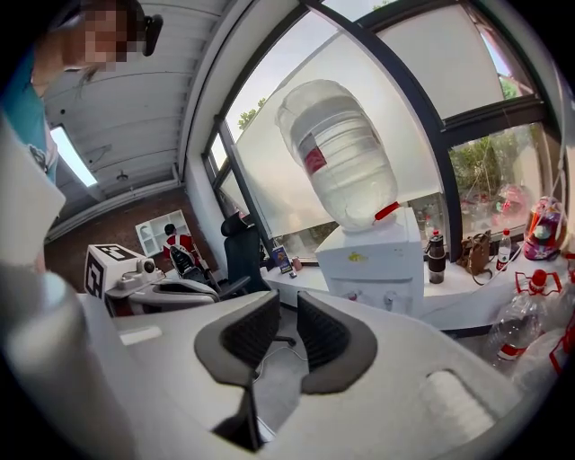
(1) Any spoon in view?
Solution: No
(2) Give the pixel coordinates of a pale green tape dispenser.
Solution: I can't spot any pale green tape dispenser.
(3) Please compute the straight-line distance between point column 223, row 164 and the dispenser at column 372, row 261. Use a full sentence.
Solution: The straight-line distance between point column 223, row 164 and the dispenser at column 372, row 261 is 2.09 metres.
